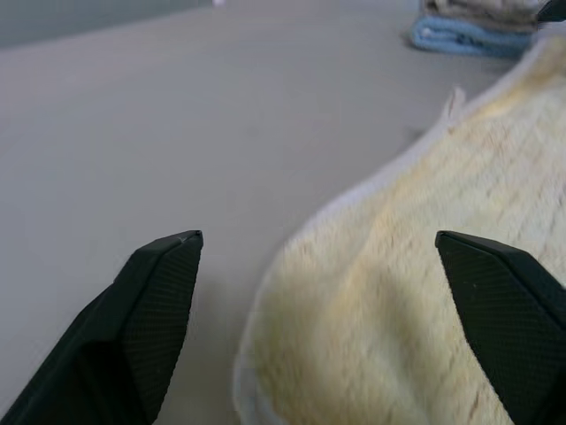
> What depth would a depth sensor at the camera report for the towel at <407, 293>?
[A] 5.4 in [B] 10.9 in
[A] 5.4 in
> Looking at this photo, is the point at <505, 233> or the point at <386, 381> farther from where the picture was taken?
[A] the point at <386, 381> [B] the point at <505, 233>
[B] the point at <505, 233>
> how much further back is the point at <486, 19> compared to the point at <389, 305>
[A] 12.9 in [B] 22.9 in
[A] 12.9 in
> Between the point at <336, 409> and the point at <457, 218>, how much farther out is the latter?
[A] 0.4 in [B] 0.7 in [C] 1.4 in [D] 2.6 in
[D] 2.6 in
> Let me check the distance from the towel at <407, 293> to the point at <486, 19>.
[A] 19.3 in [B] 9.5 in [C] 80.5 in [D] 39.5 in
[A] 19.3 in
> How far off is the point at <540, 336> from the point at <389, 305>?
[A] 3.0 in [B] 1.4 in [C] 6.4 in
[A] 3.0 in
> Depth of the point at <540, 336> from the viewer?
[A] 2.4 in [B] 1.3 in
[A] 2.4 in
